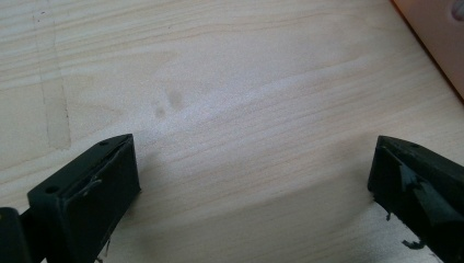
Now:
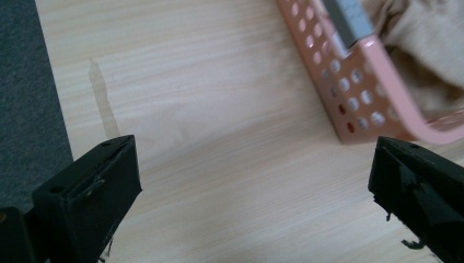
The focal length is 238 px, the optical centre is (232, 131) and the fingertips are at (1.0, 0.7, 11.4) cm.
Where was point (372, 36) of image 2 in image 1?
out of view
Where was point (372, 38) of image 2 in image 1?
out of view
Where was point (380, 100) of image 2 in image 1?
out of view
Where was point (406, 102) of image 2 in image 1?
out of view
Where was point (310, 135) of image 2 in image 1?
[406, 103]
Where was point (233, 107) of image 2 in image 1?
[260, 58]
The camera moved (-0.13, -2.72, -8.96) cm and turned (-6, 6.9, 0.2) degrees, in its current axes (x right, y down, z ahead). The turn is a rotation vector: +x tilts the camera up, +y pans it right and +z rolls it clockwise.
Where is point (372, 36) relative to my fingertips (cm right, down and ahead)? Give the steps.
Match in image 1: out of view, so can't triangulate
Depth: about 12.6 cm
Right of the camera = (x - centre x) * depth / focal length = (372 - 232) * 12.6 / 238 = 7.4 cm
Down from the camera = (y - centre y) * depth / focal length = (36 - 131) * 12.6 / 238 = -5.0 cm
From the fingertips = (right, down, depth) - fingertips = (7.4, -5.0, 12.6) - (1.0, 0.7, 11.4) = (6.4, -5.7, 1.2) cm
Would closing now pinch that exact spot? no
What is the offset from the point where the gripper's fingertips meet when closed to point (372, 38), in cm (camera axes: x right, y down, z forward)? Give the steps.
Match in image 1: out of view, so can't triangulate
Depth: about 12.6 cm
Right of the camera = (x - centre x) * depth / focal length = (372 - 232) * 12.6 / 238 = 7.4 cm
Down from the camera = (y - centre y) * depth / focal length = (38 - 131) * 12.6 / 238 = -4.9 cm
From the fingertips = (right, down, depth) - fingertips = (7.4, -4.9, 12.6) - (1.0, 0.7, 11.4) = (6.4, -5.6, 1.2) cm
Would closing now pinch that exact spot? no
